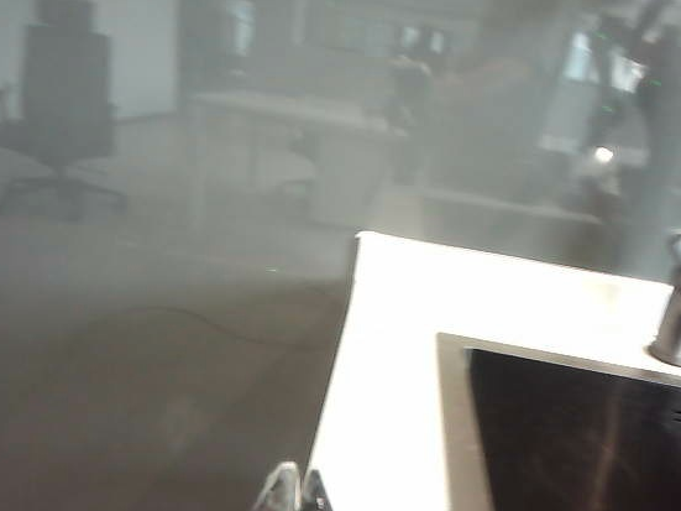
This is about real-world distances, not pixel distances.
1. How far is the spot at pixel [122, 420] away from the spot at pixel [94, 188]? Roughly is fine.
Approx. 308 millimeters.
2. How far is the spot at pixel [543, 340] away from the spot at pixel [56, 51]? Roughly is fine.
Approx. 607 millimeters.
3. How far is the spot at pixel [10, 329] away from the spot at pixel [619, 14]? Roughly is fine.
Approx. 800 millimeters.
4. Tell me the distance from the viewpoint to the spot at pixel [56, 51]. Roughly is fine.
Approx. 628 millimeters.
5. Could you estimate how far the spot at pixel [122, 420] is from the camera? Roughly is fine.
Approx. 752 millimeters.
